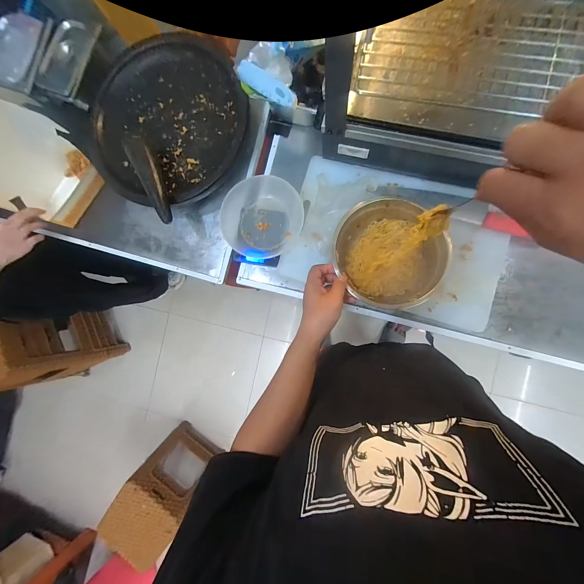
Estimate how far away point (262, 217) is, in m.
0.520
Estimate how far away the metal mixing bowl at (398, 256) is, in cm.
49.7
